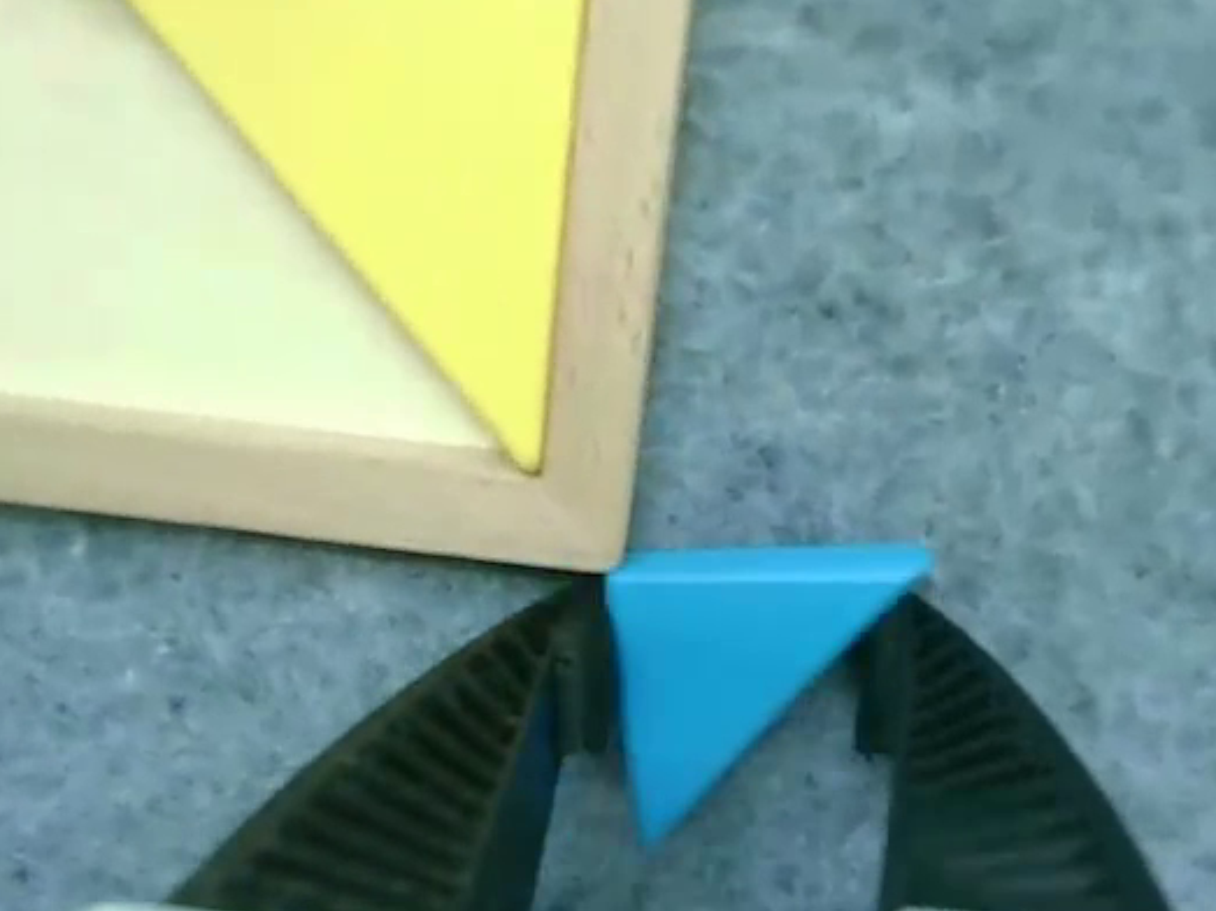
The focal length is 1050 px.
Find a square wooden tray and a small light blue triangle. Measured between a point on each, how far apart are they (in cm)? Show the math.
Square wooden tray: at (640, 210), depth ≈ 9.7 cm
Small light blue triangle: at (735, 630), depth ≈ 10.6 cm
Offset in the image plane ≈ 4.2 cm
Depth offset = 10.6 − 9.7 = 0.9 cm
Total distance = √(offset in the image plane² + depth offset²) = √(4.2² + 0.9²) = 4.3 cm
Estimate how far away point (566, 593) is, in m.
0.113
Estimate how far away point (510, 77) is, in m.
0.095
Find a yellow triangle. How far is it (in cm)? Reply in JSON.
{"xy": [368, 96], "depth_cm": 9.6}
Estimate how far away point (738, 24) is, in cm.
10.0
